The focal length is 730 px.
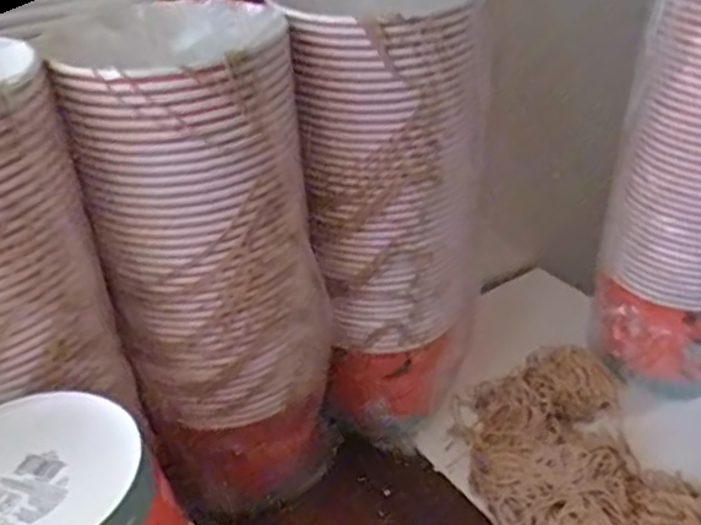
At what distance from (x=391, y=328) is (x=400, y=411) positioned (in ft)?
0.34

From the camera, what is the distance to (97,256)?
1.700ft

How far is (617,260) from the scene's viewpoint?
28.52 inches

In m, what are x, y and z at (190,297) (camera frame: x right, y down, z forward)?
(-0.116, 0.026, 0.531)

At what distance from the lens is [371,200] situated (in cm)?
58.1

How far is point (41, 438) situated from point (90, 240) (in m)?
0.14

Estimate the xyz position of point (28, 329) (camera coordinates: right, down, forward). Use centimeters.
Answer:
(-20.1, 4.2, 45.8)

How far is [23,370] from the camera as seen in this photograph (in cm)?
46.7

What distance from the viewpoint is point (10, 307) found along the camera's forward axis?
0.44 metres

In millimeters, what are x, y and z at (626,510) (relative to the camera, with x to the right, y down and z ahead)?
(236, 212, 613)

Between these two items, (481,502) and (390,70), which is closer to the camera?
(390,70)

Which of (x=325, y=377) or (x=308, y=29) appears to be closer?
(x=308, y=29)

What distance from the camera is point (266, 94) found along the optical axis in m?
0.48

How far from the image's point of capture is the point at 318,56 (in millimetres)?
524

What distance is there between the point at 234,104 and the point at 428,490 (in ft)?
1.39

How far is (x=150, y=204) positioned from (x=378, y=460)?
35.8cm

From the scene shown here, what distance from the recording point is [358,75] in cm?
52.5

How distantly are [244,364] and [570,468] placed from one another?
1.024 ft

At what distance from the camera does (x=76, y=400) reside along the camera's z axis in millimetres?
455

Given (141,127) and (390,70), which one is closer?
(141,127)

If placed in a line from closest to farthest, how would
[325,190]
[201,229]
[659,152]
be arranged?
[201,229], [325,190], [659,152]

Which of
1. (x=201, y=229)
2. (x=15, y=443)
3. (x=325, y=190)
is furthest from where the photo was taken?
(x=325, y=190)

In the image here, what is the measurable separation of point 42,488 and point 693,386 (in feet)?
2.15
